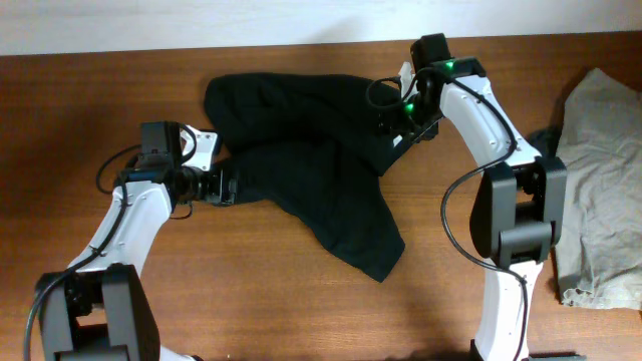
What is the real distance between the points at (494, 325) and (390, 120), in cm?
38.4
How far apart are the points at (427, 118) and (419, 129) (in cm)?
4.6
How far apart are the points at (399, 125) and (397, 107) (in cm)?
3.5
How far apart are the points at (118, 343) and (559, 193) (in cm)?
50.7
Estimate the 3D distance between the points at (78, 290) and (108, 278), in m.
0.051
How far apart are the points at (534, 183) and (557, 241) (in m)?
0.076
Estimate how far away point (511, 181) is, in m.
0.527
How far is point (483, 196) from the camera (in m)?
0.559
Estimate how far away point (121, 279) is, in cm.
44.4
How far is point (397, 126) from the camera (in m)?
0.834
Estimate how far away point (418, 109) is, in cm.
80.3
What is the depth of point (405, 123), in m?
0.841
